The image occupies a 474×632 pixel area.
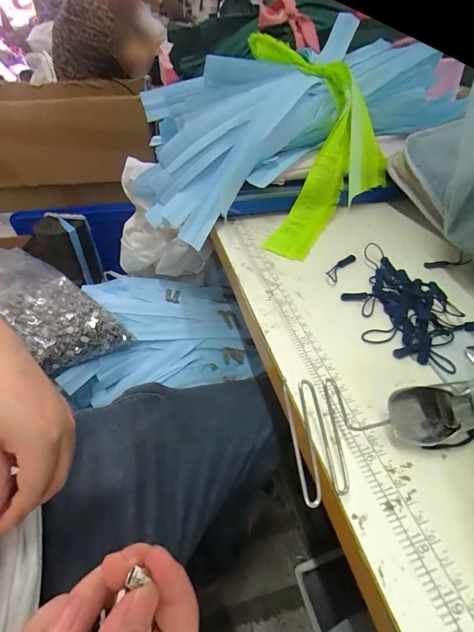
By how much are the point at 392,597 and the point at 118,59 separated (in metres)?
1.704

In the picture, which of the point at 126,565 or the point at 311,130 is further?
the point at 311,130

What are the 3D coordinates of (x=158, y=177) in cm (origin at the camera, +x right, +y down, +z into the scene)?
(-10.0, -17.7, 39.9)

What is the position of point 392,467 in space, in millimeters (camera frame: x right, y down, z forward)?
(104, 101, 209)

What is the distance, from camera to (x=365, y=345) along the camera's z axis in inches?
10.97

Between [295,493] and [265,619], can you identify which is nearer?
[265,619]

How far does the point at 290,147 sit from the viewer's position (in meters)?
0.429

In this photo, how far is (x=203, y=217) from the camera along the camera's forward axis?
1.278 feet

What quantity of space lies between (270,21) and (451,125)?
29.6 centimetres

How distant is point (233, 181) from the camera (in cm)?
40.2

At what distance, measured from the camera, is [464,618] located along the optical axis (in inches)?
6.26

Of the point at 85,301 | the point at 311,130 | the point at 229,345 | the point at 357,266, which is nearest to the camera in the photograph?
the point at 357,266

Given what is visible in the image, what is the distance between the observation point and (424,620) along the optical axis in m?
0.159

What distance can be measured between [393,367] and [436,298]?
98mm

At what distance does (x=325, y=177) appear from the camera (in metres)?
0.418

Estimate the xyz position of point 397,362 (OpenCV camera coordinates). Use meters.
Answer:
(0.137, 0.040, 0.267)

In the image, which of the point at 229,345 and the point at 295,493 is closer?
the point at 229,345

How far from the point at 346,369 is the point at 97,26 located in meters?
1.372

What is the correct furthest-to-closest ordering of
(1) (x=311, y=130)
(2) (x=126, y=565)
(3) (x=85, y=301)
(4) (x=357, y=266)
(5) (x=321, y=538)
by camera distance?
(5) (x=321, y=538) → (3) (x=85, y=301) → (1) (x=311, y=130) → (4) (x=357, y=266) → (2) (x=126, y=565)

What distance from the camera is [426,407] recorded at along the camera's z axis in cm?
21.7

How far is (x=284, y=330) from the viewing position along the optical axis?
0.298m

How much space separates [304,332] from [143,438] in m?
0.244

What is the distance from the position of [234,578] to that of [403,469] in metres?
0.715
